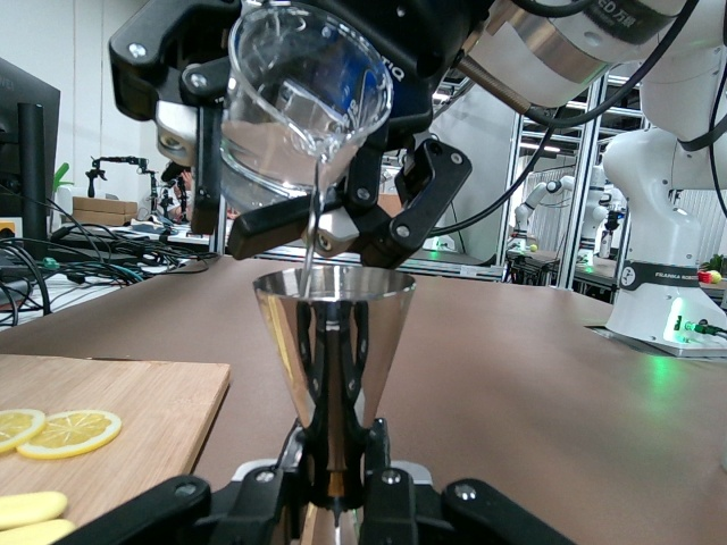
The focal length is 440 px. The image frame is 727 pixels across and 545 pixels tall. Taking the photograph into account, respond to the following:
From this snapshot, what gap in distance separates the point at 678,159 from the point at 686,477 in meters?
0.57

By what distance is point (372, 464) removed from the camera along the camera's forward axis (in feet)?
0.42

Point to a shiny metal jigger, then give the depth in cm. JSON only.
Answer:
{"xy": [334, 329], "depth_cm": 10.6}

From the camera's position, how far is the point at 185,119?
7.33 inches

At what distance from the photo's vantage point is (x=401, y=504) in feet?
0.34

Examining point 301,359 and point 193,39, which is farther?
point 193,39

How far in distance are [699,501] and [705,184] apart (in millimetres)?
578

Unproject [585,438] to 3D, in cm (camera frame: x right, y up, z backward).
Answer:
(20.4, -15.1, -40.7)

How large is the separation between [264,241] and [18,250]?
672 mm

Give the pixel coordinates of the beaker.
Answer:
(301, 102)

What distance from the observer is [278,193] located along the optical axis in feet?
0.62

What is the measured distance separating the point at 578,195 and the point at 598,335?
78.6 cm

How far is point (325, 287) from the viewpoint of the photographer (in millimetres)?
139

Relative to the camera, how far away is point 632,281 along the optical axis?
0.82 m

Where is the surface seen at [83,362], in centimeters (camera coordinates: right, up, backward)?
(-27.0, -8.1, -41.5)

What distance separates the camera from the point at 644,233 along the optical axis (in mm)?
795

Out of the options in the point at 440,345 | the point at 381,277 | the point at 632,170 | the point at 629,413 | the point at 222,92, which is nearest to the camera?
the point at 381,277

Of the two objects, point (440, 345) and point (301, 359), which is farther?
point (440, 345)

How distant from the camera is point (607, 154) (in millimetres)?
843
